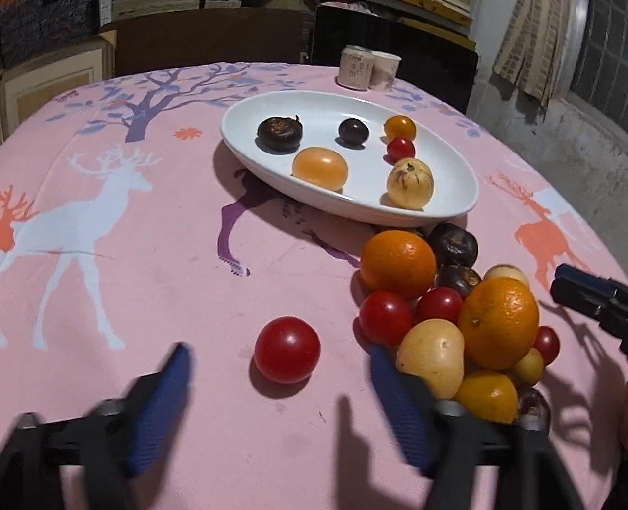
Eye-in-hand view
Depth to the point at <260, 57>, please.
115.4 cm
Next: depth of the paper cup at <386, 70> minus depth of the white oval plate at <323, 111>.
18.2 cm
For this image, is the camera closer to the lone red tomato at <286, 349> or not, when compared with the drink can at <355, 69>?
yes
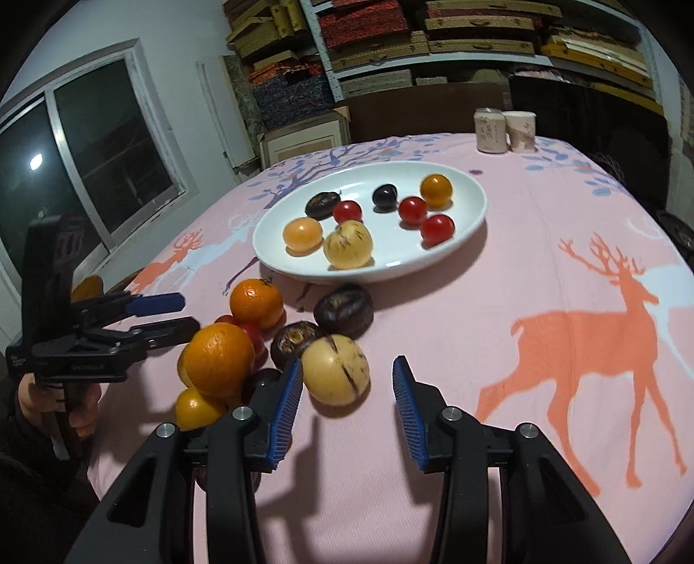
Depth to the point at <521, 273>, please.
18.6 cm
Next: depth of the point at <239, 125> minus depth of the striped pale fruit at <336, 375>.
124.1 cm
For this image, is the camera closer to the point at <397, 113> or not, when compared with the point at <309, 481>?
no
